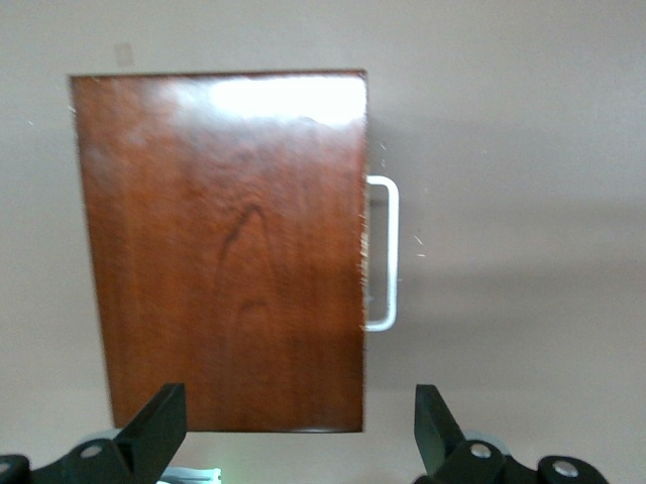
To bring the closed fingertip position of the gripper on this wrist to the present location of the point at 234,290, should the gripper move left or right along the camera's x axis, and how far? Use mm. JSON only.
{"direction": "left", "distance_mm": 75}

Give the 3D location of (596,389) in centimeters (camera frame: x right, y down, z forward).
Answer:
(41.7, 22.2, 59.9)

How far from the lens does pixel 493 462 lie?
99 millimetres

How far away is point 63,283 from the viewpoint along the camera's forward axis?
0.592 m

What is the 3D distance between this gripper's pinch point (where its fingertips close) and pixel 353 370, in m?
0.224

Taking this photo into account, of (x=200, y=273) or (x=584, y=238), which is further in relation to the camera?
(x=584, y=238)

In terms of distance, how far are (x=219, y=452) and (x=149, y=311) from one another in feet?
1.251

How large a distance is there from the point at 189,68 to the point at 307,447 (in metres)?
0.598

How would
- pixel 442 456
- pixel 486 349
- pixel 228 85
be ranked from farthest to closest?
pixel 486 349, pixel 228 85, pixel 442 456

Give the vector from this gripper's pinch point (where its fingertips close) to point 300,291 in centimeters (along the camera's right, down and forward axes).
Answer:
(-1.4, -2.0, 20.0)

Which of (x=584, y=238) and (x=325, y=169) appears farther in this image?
(x=584, y=238)

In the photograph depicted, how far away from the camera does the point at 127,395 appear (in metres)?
0.390

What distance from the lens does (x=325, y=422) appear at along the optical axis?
0.389 metres

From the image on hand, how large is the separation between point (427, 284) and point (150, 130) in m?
0.415

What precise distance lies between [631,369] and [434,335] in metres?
0.306

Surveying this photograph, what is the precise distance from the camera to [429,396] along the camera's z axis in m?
0.135

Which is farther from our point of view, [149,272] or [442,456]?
[149,272]

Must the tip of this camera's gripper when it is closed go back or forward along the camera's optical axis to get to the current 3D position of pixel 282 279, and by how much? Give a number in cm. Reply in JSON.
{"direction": "forward", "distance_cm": 19.8}

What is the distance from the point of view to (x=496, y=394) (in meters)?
0.606

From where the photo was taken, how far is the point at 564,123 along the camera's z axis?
52.8cm

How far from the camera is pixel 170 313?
372 mm

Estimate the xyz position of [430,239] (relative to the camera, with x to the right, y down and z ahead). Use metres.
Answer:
(0.150, -0.010, 0.563)

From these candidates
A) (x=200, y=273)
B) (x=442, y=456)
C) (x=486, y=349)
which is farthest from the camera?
(x=486, y=349)

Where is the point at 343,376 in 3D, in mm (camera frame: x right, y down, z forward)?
(17, 127, 379)

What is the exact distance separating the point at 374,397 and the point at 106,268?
1.420 feet

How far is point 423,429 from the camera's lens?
0.136 m

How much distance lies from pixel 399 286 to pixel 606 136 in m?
0.349
